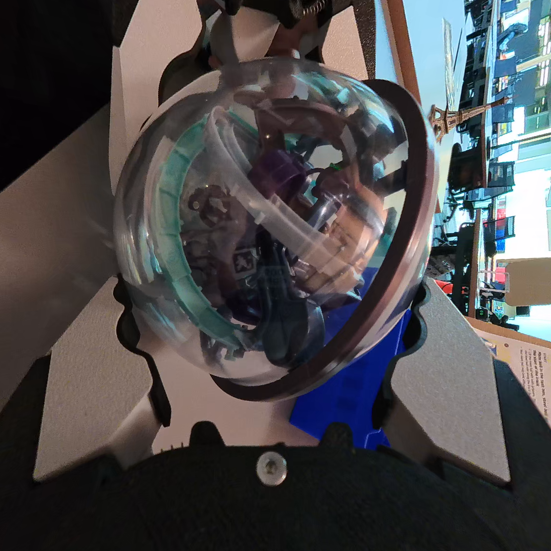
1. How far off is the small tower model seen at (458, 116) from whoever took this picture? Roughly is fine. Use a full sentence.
The estimated depth of the small tower model seen at (458, 116) from the camera is 74 centimetres.
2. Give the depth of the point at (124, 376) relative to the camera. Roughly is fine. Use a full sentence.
The z-distance from the camera to the point at (124, 376) is 7 centimetres.
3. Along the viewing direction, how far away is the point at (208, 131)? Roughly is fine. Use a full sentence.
Looking through the camera, the point at (208, 131) is about 10 centimetres away.
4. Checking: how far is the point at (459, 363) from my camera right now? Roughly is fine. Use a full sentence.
From where the picture was taken, the point at (459, 363) is about 8 centimetres away.
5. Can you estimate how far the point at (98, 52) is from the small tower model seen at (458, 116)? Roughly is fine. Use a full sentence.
Between the small tower model seen at (458, 116) and the point at (98, 52), the distance is 87 centimetres.
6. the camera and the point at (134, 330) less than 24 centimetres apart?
yes
